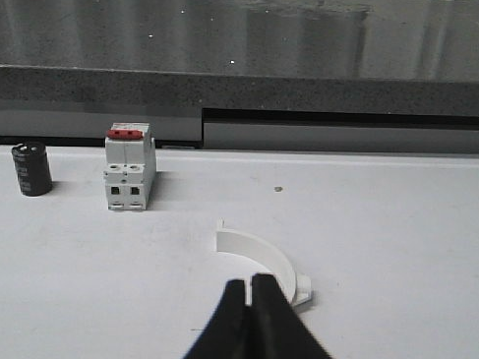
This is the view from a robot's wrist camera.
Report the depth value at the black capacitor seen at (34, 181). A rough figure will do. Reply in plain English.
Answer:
0.47 m from the camera.
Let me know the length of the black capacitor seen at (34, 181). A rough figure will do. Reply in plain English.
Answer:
About 0.05 m.
